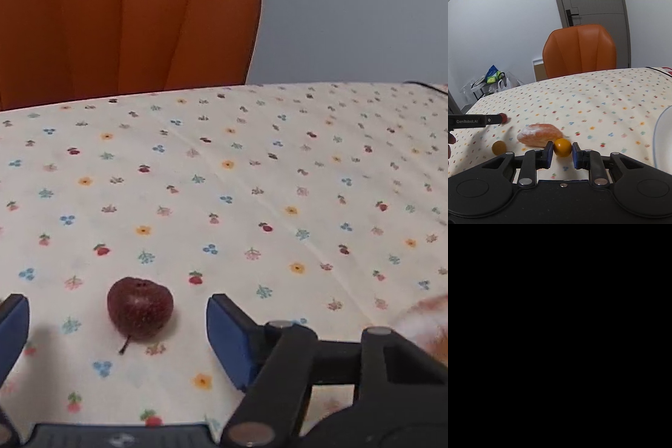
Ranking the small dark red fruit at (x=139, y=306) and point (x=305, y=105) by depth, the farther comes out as point (x=305, y=105).
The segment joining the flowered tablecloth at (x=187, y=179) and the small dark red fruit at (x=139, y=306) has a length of 11.3 cm.
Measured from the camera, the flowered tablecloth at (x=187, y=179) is 26.4 cm away.
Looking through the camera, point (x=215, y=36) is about 76.2 cm away.
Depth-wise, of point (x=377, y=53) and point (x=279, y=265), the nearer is point (x=279, y=265).
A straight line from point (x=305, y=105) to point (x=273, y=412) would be 33.7 cm long.
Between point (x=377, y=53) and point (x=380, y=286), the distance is 114.5 cm.
